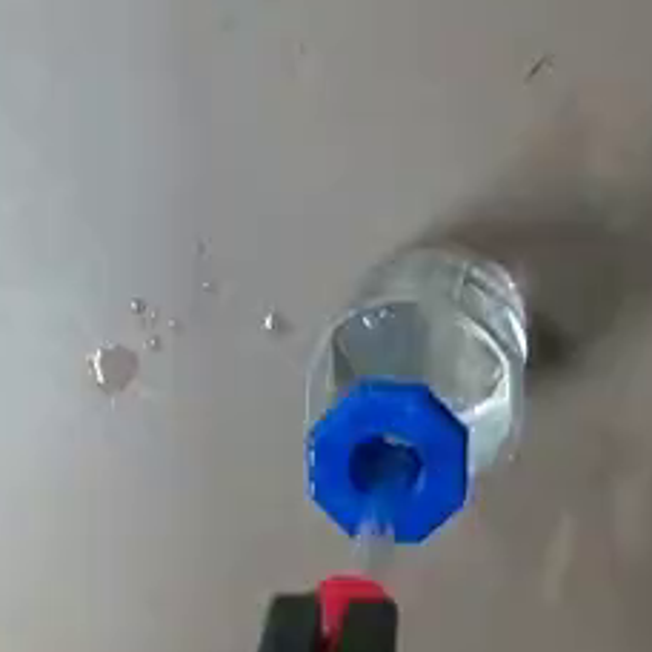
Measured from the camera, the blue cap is 0.243 m away.
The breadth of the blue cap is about 0.034 m.
